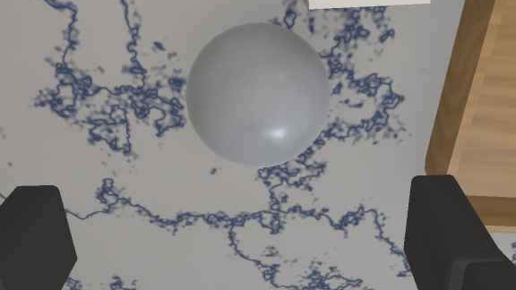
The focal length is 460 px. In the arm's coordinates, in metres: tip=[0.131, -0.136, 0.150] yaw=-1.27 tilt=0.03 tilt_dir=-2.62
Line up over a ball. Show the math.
Ball: pixel (258, 95)
Spot straight below the gripper: (248, 110)
Gap right in the picture ≈ 0.002 m
Gap up in the picture ≈ 0.004 m
Picture right, in the arm's axes = (cos(yaw), sin(yaw)) = (cos(-1.27), sin(-1.27)) = (0.296, -0.955)
Picture up, in the arm's axes = (-sin(yaw), cos(yaw)) = (0.955, 0.296)
Move = gap right * picture right + gap up * picture up = 0.002 * (0.296, -0.955) + 0.004 * (0.955, 0.296) = (0.004, -0.001) m
Target = tip + move = (0.131, -0.136) + (0.004, -0.001) = (0.135, -0.137) m
Length of the move = sqrt(0.004^2 + (-0.001)^2) = 0.004 m
Lined up already (within 0.02 m)? 0.004 < 0.02, so yes
